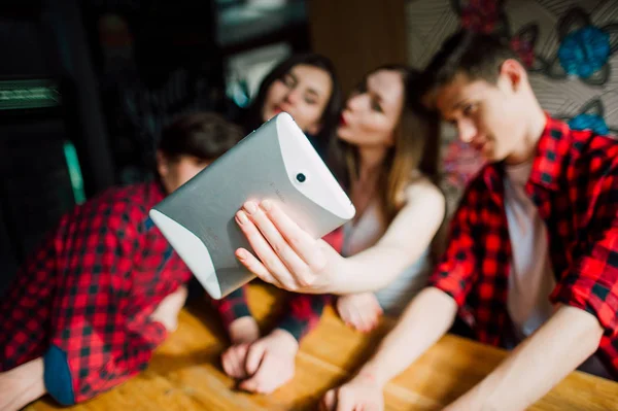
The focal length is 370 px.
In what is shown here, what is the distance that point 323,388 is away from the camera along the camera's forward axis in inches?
21.8

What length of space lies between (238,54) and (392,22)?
824 millimetres

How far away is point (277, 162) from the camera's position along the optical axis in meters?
0.40

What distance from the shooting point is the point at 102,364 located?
0.59 metres

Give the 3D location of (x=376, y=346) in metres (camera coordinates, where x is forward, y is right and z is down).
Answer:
(0.63, 0.12, 0.24)

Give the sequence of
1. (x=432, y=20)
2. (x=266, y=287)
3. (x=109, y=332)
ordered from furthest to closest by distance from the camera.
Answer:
(x=432, y=20)
(x=266, y=287)
(x=109, y=332)

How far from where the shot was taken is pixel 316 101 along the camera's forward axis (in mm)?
896

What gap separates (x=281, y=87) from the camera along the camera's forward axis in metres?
0.92

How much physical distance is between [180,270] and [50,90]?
89 centimetres

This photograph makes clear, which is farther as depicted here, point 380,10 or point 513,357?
point 380,10

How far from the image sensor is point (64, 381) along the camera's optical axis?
1.79 ft

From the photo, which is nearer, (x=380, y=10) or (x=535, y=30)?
(x=535, y=30)

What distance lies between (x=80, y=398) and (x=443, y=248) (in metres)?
0.80

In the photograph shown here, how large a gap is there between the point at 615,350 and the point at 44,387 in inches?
35.9

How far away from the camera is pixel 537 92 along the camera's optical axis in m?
0.98

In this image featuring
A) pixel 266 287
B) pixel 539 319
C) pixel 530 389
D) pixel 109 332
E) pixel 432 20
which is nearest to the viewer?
pixel 530 389

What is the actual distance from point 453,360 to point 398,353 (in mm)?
93

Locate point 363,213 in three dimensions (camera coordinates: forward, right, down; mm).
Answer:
(871, 128, 19)

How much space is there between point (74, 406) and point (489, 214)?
811 mm

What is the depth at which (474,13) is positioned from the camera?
1031mm

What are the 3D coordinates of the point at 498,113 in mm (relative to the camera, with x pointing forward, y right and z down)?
(654, 335, -163)

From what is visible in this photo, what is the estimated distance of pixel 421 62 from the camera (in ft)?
3.75

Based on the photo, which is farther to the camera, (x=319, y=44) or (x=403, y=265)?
(x=319, y=44)
